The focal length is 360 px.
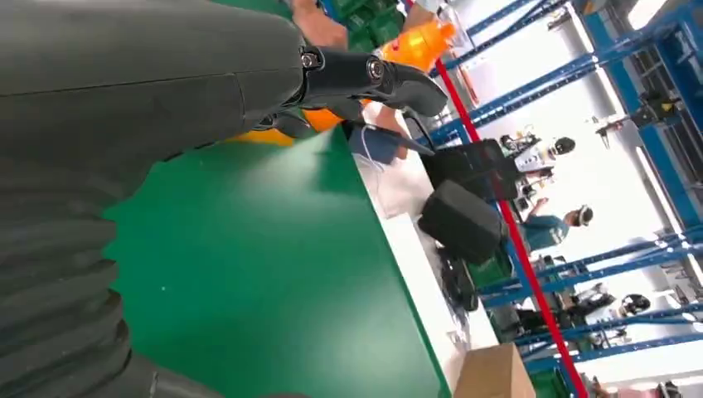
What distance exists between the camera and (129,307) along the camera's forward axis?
290 millimetres

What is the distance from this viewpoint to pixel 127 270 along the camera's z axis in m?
0.299
